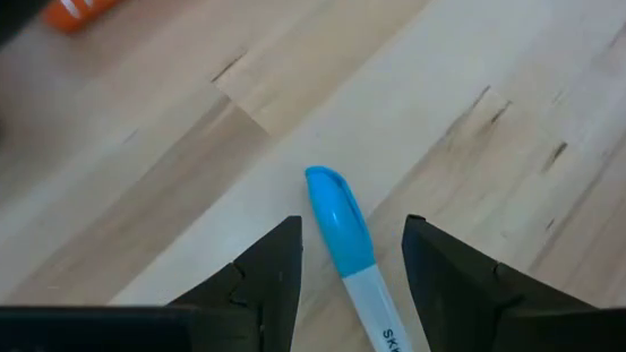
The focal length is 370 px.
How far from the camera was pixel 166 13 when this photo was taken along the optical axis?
16.1cm

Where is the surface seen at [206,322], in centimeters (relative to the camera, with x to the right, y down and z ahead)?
(-1.1, 1.5, 3.9)

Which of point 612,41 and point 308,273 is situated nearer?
point 308,273

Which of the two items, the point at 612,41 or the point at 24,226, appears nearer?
the point at 24,226

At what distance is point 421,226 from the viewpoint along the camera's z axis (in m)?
0.097

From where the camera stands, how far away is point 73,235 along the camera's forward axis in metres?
0.132

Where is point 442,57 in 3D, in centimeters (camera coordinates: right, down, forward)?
(5.5, -5.1, 15.3)

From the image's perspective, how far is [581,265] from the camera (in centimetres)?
12.8

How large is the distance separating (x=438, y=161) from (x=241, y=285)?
0.099 meters

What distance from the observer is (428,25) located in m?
0.158

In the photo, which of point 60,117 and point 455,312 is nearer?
point 455,312

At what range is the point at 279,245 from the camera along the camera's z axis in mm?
84

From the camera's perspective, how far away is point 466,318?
6.9cm

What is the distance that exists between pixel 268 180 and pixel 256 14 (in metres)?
0.077

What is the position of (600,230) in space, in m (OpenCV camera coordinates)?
(0.106, 0.020, 0.131)

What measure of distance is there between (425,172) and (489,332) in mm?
82

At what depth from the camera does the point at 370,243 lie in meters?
0.125

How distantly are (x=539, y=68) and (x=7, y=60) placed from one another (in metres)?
0.224

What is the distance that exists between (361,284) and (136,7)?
151 millimetres

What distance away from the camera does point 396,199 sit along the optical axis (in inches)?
5.34

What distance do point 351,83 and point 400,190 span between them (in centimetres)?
4.9

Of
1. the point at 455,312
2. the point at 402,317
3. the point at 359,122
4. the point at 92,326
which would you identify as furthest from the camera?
the point at 359,122

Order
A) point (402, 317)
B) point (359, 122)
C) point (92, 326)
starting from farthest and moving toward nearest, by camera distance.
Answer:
point (359, 122)
point (402, 317)
point (92, 326)
